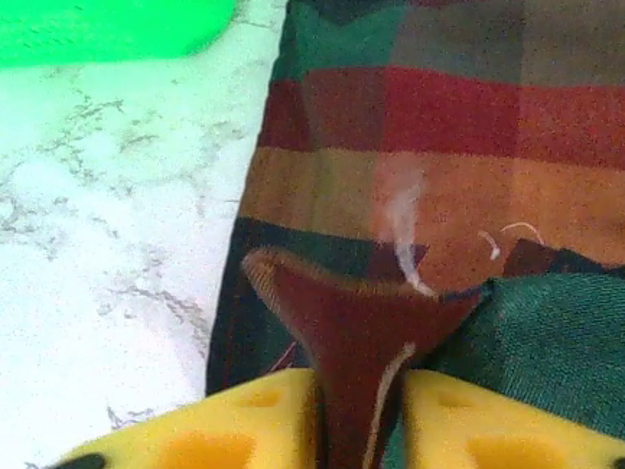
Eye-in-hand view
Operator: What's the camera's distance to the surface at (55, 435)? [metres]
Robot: 0.272 metres
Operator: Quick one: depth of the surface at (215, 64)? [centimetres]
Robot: 30.3 centimetres
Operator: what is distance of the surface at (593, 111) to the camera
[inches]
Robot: 7.6 inches
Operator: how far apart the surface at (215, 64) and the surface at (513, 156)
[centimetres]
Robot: 17.3 centimetres
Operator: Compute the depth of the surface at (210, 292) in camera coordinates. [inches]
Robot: 10.4 inches
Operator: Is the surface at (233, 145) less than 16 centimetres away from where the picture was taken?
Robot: no
